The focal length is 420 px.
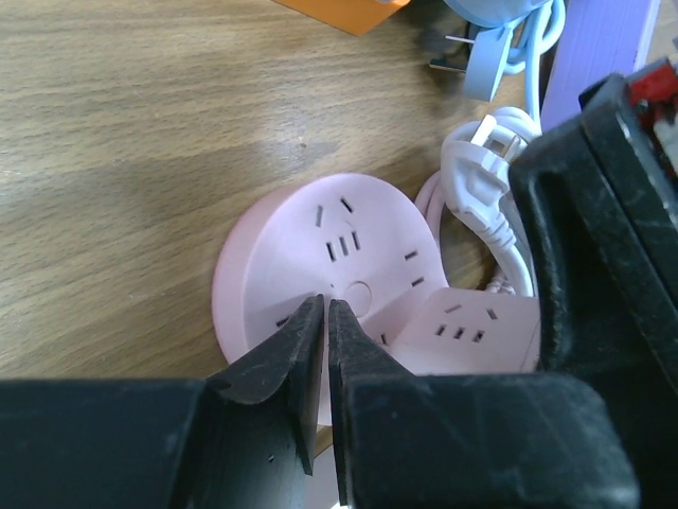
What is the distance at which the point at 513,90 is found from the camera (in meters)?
0.28

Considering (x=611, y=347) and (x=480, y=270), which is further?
(x=480, y=270)

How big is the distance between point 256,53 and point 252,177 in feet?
0.17

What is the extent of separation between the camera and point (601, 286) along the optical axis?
65 mm

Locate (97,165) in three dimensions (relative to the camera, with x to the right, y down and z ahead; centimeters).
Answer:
(-8.0, -3.1, 13.5)

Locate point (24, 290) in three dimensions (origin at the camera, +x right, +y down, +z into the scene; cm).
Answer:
(-9.7, 0.9, 12.5)

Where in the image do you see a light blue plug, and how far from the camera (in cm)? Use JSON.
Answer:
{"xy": [498, 42], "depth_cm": 20.0}

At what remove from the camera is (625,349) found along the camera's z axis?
2.73 inches

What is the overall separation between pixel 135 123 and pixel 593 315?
14.6 centimetres

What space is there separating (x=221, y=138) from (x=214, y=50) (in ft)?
0.11

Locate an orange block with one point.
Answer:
(339, 11)

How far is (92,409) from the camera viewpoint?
0.03 metres

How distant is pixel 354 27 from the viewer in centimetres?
18.8

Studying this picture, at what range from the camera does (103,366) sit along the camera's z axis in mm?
138

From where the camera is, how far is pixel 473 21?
7.70 inches

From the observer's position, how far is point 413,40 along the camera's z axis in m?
0.22

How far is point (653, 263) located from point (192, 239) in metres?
0.14

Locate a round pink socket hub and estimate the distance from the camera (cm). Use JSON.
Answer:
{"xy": [307, 244], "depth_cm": 15.4}

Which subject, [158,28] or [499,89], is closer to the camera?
[158,28]
